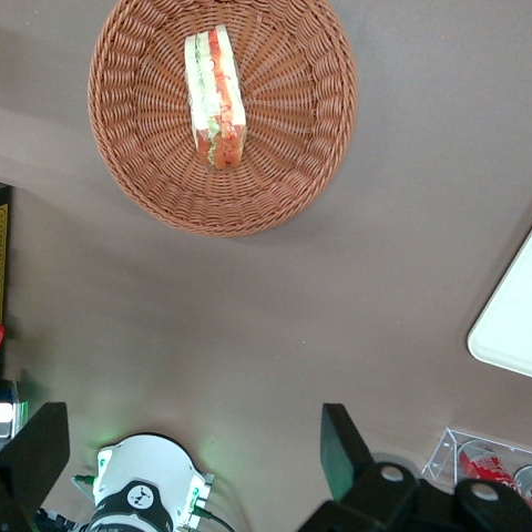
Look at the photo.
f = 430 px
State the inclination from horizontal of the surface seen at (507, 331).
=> 1°
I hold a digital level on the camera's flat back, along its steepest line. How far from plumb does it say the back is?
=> 69°
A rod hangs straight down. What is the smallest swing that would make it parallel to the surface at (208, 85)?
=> 40°
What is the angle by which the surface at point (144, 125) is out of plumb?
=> 83°
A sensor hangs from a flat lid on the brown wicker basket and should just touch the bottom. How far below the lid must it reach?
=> 4.7 cm
